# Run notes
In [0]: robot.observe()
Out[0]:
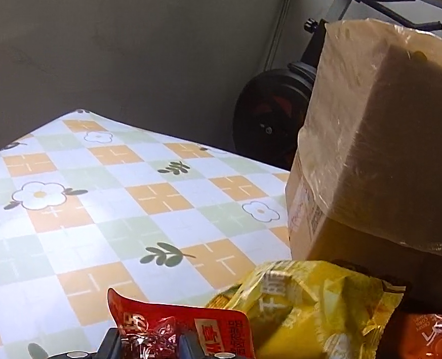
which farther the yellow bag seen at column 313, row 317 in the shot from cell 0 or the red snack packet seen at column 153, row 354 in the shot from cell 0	the yellow bag
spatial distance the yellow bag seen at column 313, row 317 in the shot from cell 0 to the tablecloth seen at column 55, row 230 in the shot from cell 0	23.2 cm
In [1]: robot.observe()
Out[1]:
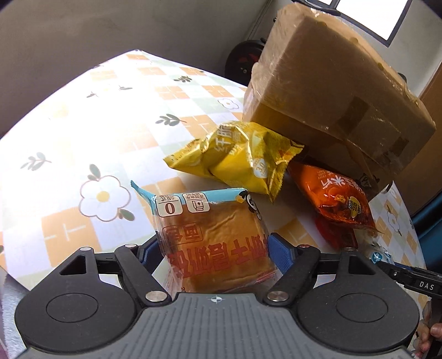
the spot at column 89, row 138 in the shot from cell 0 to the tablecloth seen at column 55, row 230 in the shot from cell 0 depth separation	18.7 cm
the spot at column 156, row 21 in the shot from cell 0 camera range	116.7 cm
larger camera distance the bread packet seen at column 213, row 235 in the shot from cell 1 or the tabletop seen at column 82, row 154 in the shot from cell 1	the tabletop
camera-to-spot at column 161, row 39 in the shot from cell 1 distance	91.0 cm
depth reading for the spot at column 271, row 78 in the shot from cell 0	136.5 cm
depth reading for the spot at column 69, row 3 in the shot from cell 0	92.8 cm
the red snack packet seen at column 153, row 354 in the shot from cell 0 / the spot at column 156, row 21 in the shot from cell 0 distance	120.6 cm
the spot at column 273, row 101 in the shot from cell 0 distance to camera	136.9 cm
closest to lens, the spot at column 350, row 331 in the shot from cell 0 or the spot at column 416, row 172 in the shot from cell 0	the spot at column 350, row 331 in the shot from cell 0
